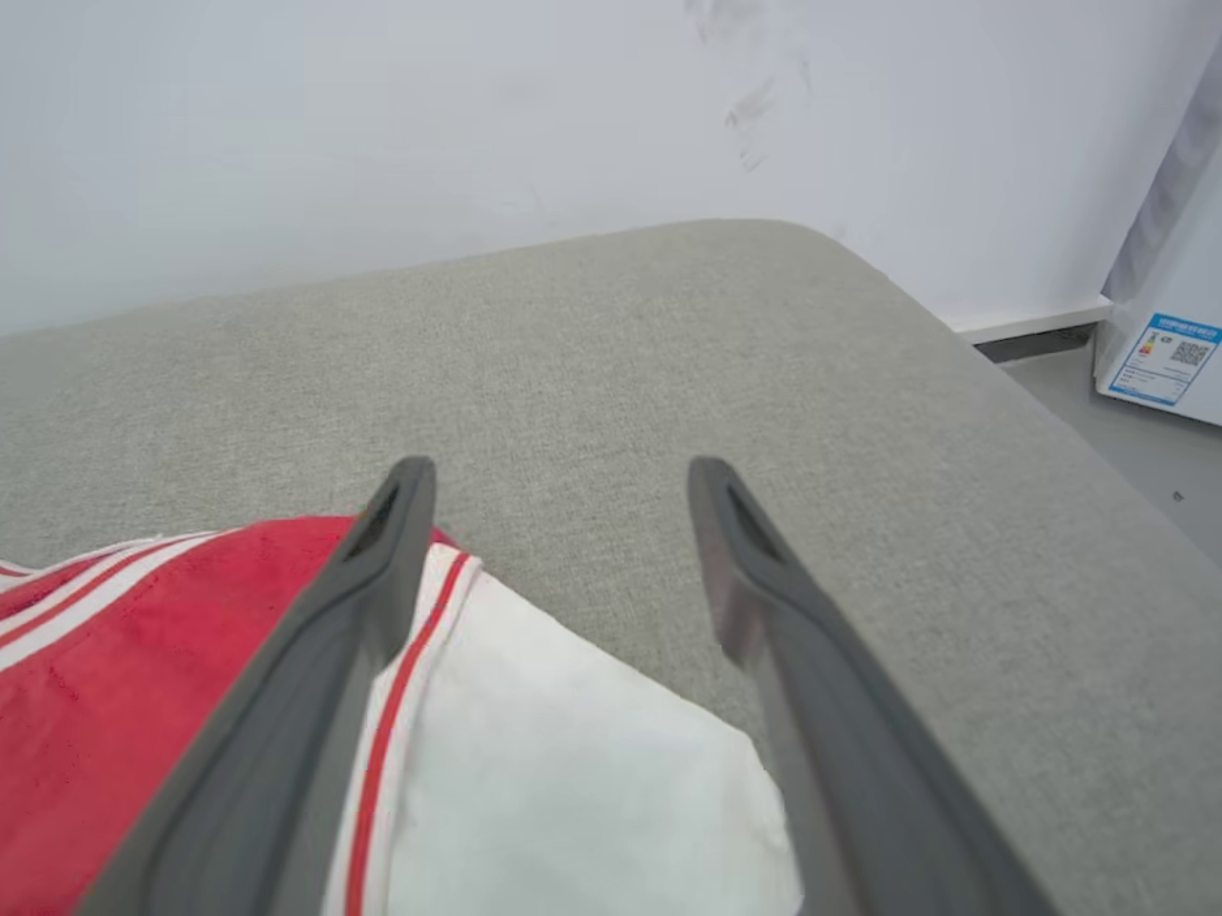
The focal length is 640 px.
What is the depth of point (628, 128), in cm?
58.1
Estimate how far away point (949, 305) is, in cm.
78.0
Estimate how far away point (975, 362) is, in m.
0.318
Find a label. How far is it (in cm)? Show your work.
Pixel: (1177, 344)
Edges: (1142, 399), (1191, 322)
Apparent size = √((1191 − 1142)² + (399 − 322)²) = 91 px
Physical size ≈ 10.3 cm
Distance = focal length × physical size ÷ apparent size = 640 × 10.3 ÷ 91 = 72.4 cm
